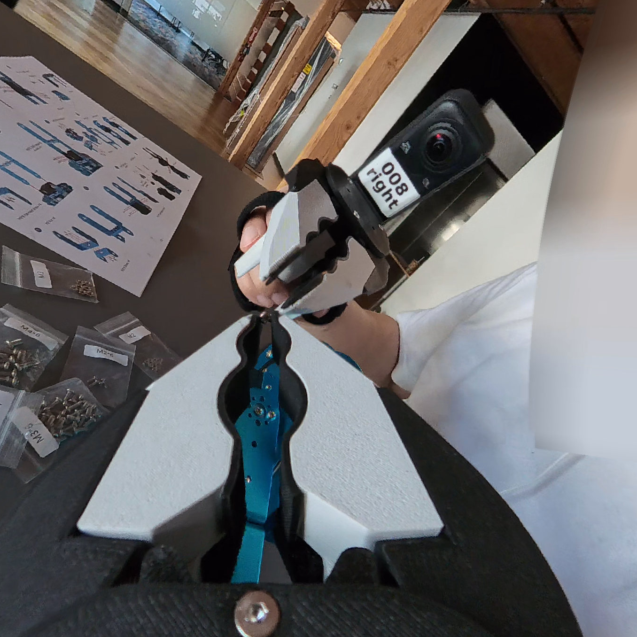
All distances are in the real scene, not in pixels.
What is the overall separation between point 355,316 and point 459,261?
9.945ft

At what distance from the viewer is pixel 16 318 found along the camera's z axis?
8.43 inches

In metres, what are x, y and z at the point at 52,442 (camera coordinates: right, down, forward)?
(-0.141, 0.067, 0.177)

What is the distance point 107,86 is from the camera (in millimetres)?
692

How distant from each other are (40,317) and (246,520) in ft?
0.645

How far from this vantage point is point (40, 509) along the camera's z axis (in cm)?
5.8

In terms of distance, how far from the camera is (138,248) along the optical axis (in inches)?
14.53

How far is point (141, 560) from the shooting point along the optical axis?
54mm

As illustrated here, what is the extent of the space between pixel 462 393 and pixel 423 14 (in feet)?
9.075

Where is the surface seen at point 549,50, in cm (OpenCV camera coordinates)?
(252.1, -295.5, 498.4)

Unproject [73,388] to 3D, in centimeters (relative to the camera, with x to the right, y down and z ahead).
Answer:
(-15.0, 4.4, 20.9)

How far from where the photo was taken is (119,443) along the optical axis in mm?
73

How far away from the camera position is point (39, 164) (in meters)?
0.345

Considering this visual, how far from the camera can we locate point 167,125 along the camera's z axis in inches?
29.93

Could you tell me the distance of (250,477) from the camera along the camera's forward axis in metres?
0.164
